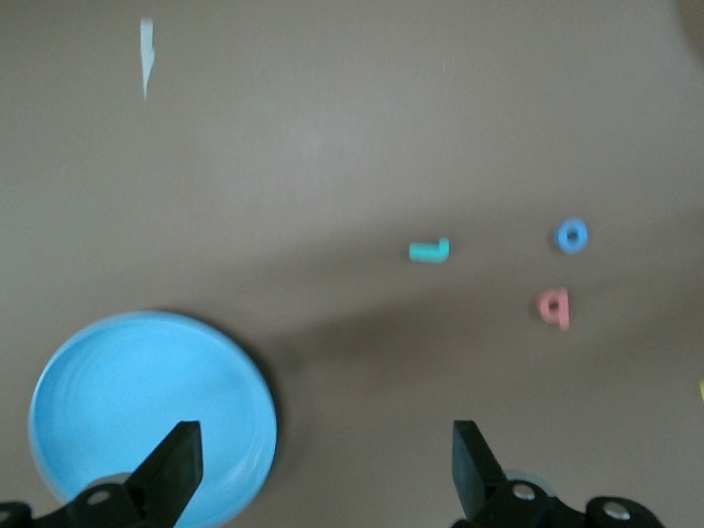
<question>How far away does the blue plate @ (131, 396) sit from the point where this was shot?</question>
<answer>The estimated depth of the blue plate @ (131, 396) from the camera is 35.9 centimetres.</answer>
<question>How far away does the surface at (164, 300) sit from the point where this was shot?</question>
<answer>The estimated depth of the surface at (164, 300) from the camera is 35.3 centimetres.</answer>
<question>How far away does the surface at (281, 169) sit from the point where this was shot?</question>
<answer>The estimated depth of the surface at (281, 169) from the camera is 33.9 centimetres.</answer>
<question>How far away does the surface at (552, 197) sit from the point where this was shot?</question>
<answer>The estimated depth of the surface at (552, 197) from the camera is 35.3 centimetres.</answer>
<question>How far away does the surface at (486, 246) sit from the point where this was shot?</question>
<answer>The estimated depth of the surface at (486, 246) from the camera is 35.8 centimetres.</answer>
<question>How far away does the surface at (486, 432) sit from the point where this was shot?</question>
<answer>The estimated depth of the surface at (486, 432) from the camera is 38.7 centimetres.</answer>
